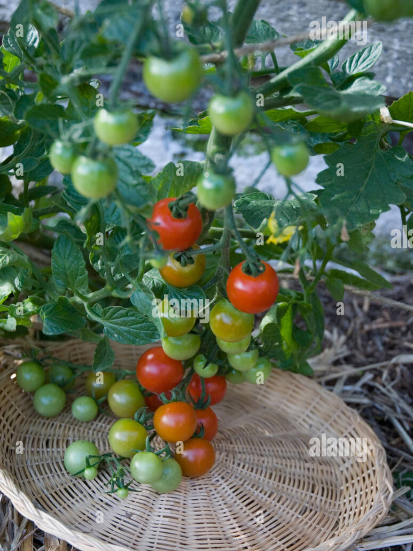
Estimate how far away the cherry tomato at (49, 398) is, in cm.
73.8
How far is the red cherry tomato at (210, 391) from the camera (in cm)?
73.4
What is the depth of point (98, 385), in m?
0.754
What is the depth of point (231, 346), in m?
0.672
